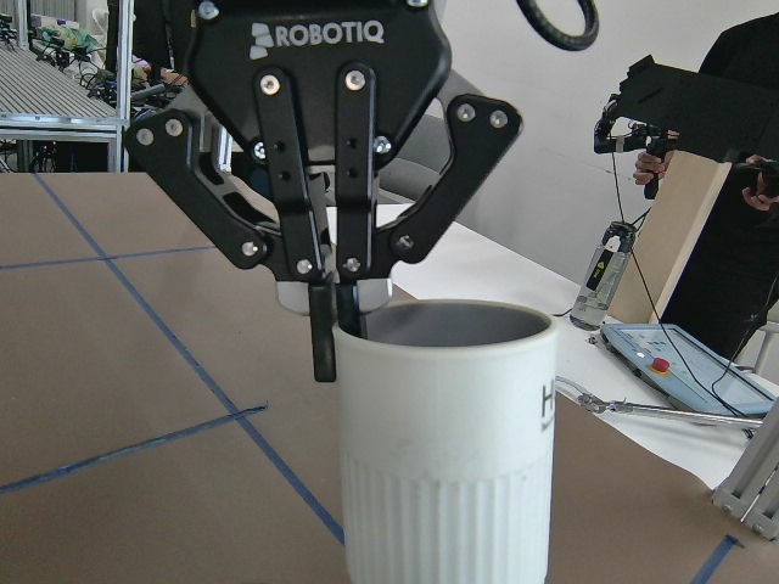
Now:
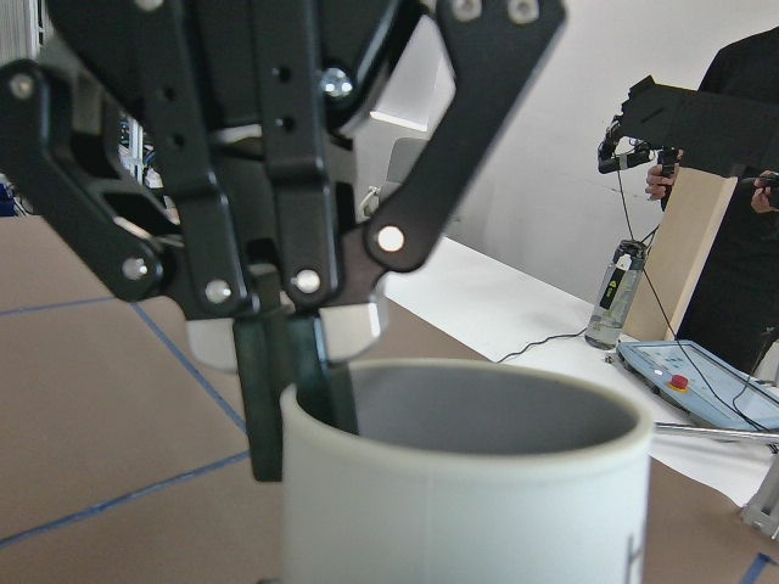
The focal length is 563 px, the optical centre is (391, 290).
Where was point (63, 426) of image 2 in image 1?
[35, 385]
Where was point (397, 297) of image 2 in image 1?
hidden
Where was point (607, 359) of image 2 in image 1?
[591, 340]
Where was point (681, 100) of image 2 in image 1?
[679, 81]
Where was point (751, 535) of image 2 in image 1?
[721, 518]
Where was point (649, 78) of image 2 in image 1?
[649, 58]
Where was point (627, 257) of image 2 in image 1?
[616, 239]
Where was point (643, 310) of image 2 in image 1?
[629, 294]
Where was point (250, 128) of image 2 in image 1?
moved
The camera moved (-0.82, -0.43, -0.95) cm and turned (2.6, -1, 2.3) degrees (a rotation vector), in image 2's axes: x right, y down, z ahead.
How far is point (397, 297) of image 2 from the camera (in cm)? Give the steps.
Match in image 1: hidden, so can't triangulate
Depth by eye: about 129.2 cm
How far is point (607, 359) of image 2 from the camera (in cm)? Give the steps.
Match in image 1: (591, 340)
Lens distortion: small
Without the rotation = (591, 340) rotated by (-2.6, 1, -2.3) degrees = (606, 358)
Disparity in x = 606 - 607 = -1 px, too small to triangulate
Depth by eye: about 118.0 cm
